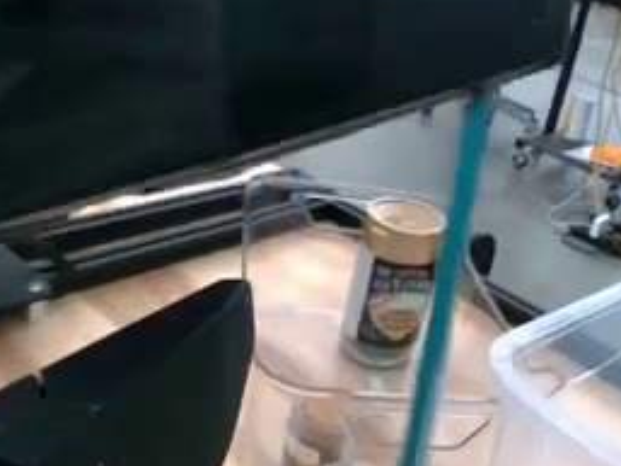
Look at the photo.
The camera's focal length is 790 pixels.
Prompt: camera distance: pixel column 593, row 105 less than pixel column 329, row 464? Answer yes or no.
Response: No

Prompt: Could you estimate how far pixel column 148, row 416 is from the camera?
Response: Maybe 8.2 cm.

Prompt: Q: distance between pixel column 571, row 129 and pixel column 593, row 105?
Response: The distance is about 18.1 cm.

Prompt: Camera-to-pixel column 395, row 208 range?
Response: Around 57.0 cm.

